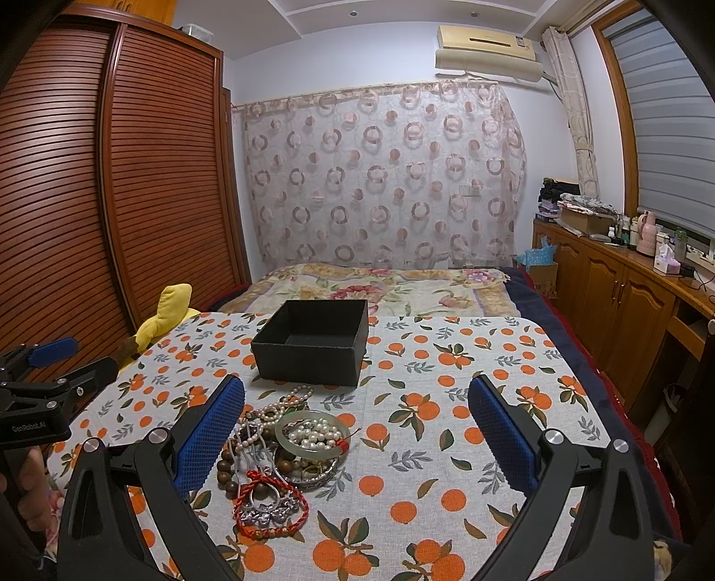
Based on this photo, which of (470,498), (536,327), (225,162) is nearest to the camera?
(470,498)

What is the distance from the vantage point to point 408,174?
1.93 metres

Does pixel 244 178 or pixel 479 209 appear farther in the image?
pixel 244 178

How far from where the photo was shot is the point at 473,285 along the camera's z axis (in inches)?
49.58

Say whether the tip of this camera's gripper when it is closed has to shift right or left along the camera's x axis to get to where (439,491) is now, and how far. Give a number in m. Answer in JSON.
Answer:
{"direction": "right", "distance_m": 0.068}

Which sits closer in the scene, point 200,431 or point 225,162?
point 200,431

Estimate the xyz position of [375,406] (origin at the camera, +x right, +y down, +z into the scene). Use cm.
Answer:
(2.1, 11.3, 28.2)

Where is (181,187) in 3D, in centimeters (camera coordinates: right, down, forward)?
(-74.6, -48.7, 93.0)

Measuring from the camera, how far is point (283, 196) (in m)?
2.13

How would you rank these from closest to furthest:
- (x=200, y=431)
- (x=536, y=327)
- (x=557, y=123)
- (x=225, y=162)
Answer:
1. (x=200, y=431)
2. (x=536, y=327)
3. (x=225, y=162)
4. (x=557, y=123)

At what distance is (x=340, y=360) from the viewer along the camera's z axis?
0.985 ft

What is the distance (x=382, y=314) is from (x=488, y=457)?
0.90m

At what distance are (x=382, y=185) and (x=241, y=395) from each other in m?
2.13

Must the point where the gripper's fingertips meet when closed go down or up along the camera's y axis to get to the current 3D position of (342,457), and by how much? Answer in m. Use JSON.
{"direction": "down", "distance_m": 0.106}

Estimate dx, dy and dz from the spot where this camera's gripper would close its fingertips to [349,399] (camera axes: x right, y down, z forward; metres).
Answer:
(-0.009, 0.073, 0.167)

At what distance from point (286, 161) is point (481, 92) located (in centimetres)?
169.2

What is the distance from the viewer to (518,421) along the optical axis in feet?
0.23

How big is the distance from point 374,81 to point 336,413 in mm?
2313

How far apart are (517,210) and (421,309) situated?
1503 mm

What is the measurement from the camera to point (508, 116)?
1.54 m

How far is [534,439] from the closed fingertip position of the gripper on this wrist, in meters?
0.09

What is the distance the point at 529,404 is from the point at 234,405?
29.6 cm

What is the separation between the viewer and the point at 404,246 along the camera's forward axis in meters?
2.16

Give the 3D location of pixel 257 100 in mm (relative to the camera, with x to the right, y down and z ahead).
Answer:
(-856, -1756, 1812)

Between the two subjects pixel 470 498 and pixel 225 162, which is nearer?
pixel 470 498

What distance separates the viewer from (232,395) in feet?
0.32

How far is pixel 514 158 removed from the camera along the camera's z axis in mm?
1676
